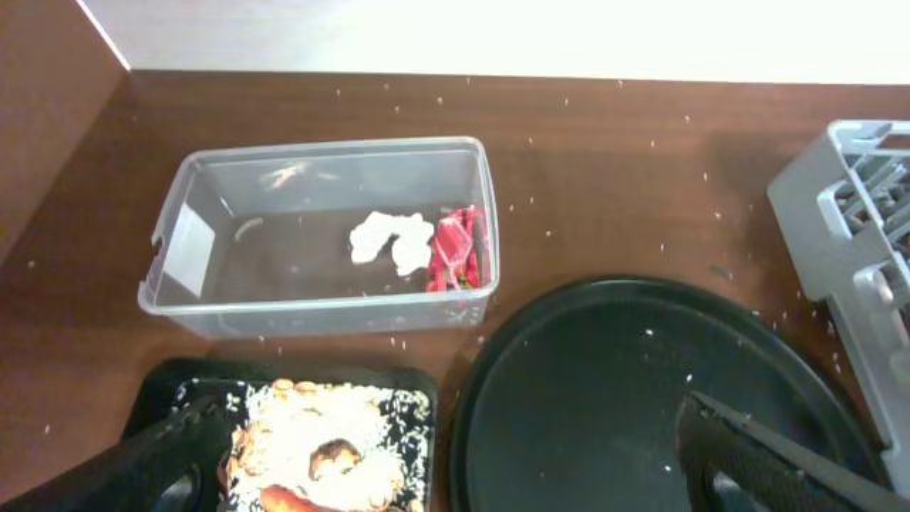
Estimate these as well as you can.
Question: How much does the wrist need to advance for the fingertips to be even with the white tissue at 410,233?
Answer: 408 millimetres

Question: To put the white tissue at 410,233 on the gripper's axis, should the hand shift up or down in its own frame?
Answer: Down

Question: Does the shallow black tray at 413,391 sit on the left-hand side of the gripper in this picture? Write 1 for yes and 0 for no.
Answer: 1

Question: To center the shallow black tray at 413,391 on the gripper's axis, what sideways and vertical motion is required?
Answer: Left by 41 millimetres, down by 240 millimetres

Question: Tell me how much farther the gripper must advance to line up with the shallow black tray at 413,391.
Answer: 272 millimetres

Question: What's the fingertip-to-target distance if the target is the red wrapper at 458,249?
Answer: 423 millimetres

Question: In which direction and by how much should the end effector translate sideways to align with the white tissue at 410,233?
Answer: Left by 52 millimetres

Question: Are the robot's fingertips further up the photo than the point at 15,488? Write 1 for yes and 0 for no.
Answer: 1

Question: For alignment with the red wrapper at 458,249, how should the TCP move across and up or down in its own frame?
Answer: Right by 2 millimetres, down by 147 millimetres

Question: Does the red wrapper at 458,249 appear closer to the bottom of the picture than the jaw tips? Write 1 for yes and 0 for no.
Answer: 0

